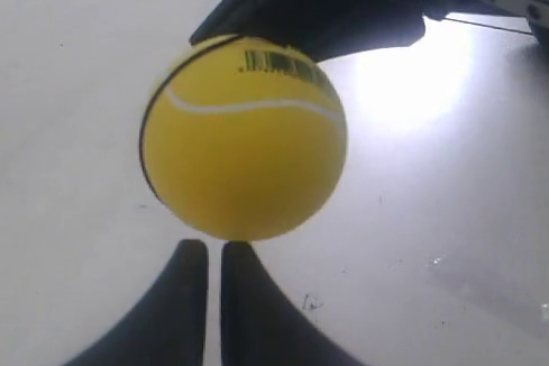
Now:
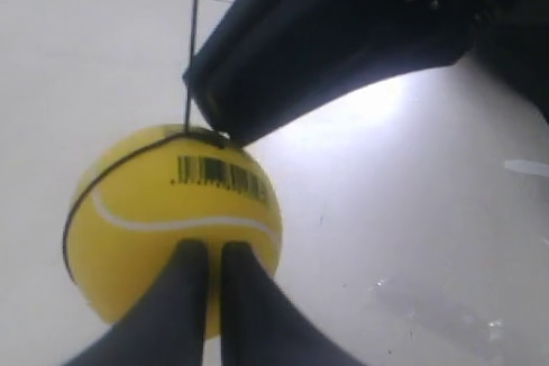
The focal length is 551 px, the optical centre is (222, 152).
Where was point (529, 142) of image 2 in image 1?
out of view
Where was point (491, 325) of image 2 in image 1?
[544, 306]
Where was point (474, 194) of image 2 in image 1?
[533, 186]
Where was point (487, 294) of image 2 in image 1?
[542, 279]
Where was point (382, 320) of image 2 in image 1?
[436, 294]
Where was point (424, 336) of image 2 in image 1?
[477, 311]
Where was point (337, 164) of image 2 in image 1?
[397, 150]
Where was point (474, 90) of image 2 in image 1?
[539, 87]
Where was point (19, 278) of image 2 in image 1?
[103, 232]
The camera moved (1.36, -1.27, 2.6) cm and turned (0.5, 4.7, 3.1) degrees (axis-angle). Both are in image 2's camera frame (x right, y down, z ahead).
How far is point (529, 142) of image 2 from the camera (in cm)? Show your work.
Match in image 1: out of view, so can't triangulate
Depth ≈ 46.6 cm
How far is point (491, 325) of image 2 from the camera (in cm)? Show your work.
Match in image 1: (544, 306)
Lens distortion: small
Without the rotation = (544, 306) rotated by (-0.5, -4.7, -3.1) degrees = (494, 289)
Disparity in y = 289 − 325 = -36 px
Pixels from centre = 289 − 152 = 137 px
Depth = (focal length × move down − pixels from centre × move ahead) / disparity = (551 × (-1.27) − 137 × 2.6) / (-36) = (-699.77 − 356.2) / (-36) = -1055.97 / (-36) = 29.3 cm
